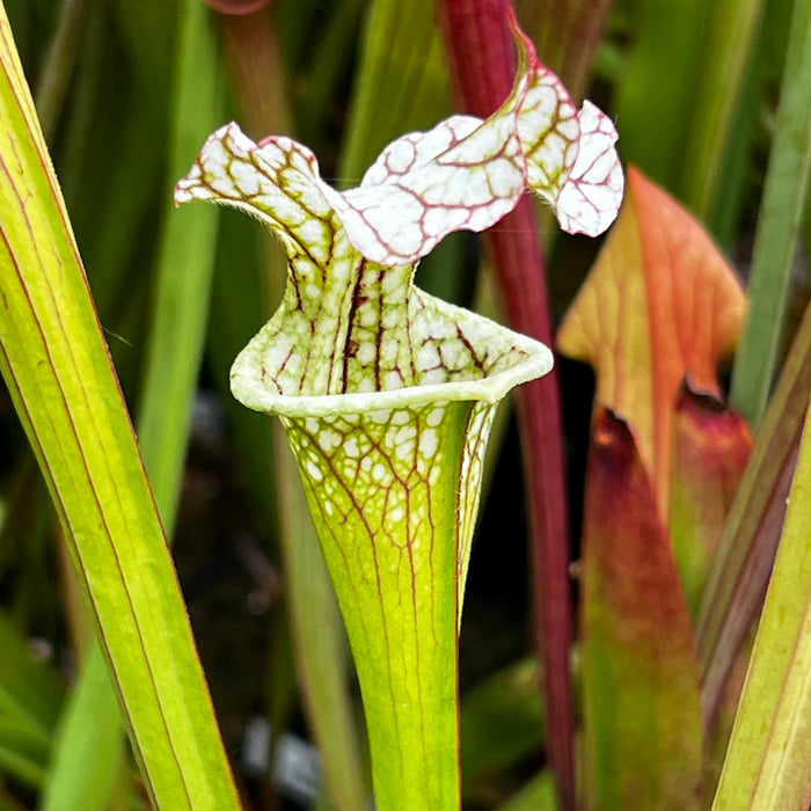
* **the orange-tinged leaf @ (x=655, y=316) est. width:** 3.9 centimetres
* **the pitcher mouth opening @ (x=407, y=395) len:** 4.8 centimetres
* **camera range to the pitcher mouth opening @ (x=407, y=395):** 22.7 centimetres
